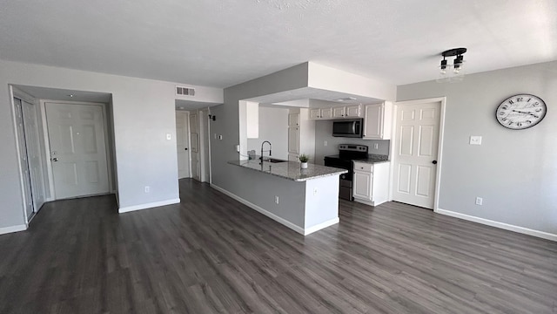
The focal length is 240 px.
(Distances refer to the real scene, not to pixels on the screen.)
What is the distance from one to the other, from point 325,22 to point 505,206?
401cm

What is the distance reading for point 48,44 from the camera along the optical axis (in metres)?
2.62

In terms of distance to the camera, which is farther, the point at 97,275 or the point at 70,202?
the point at 70,202

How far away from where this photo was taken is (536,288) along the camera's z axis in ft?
7.62

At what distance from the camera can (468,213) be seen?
4051 millimetres

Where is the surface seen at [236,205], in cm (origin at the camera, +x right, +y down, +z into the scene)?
(-85, 98, 478)

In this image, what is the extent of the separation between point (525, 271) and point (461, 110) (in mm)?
2523

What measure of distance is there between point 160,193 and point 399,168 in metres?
4.94

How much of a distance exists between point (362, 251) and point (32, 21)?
13.4 feet

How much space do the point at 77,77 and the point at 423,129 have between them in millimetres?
6118

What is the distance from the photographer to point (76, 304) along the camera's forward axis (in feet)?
6.76

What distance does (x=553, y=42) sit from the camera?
2514 mm

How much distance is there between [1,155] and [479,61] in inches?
267

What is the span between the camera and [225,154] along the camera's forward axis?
539 centimetres

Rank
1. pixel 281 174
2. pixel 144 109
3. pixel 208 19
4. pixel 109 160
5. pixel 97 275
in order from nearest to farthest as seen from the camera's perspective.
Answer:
pixel 208 19
pixel 97 275
pixel 281 174
pixel 144 109
pixel 109 160

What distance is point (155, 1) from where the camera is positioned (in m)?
1.72

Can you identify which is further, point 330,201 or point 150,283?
point 330,201

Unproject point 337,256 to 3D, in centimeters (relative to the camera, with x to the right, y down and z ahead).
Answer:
(71, 121, 287)

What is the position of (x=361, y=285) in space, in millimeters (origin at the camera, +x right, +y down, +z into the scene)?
(823, 1270, 2338)

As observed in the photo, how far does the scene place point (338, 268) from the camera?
263 cm

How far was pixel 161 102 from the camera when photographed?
14.9 ft

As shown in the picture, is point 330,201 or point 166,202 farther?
point 166,202

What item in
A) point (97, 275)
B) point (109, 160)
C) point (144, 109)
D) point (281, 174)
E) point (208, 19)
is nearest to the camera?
point (208, 19)
